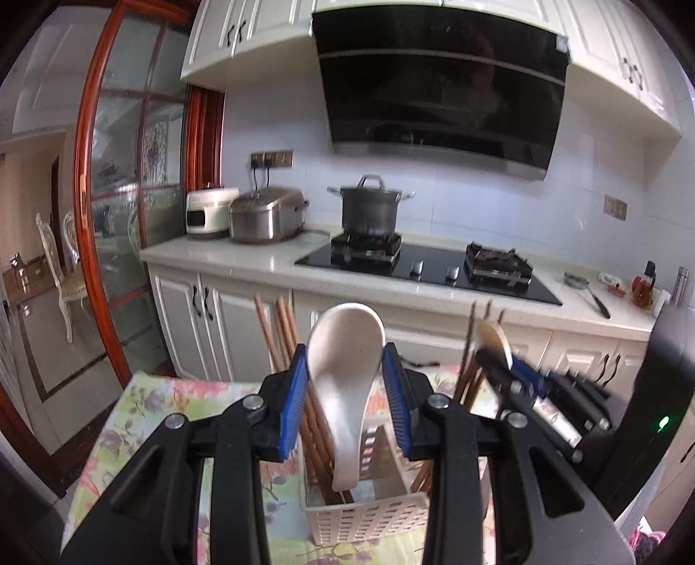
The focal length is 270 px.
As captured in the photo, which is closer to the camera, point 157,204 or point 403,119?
point 403,119

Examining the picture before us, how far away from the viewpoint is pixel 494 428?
0.220ft

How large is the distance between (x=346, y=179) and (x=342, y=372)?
44.86 inches

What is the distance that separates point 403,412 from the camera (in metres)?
0.079

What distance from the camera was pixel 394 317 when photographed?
2.202 feet

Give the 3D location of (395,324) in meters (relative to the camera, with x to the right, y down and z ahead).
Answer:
(0.128, 0.098, 0.679)

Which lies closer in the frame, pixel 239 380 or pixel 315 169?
pixel 239 380

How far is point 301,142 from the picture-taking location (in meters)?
1.141

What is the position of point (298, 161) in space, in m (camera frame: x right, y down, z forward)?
(-0.229, -0.595, 1.177)

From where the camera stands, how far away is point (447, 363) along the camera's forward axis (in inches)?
26.49

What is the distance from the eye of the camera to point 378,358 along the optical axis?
0.429 ft

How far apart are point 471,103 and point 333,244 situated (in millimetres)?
718

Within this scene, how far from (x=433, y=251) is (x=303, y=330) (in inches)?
22.52

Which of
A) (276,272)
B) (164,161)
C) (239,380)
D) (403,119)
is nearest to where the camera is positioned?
(276,272)

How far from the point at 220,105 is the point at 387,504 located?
1724mm

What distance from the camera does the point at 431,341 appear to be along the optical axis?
668 mm

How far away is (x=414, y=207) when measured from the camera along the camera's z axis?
1101mm
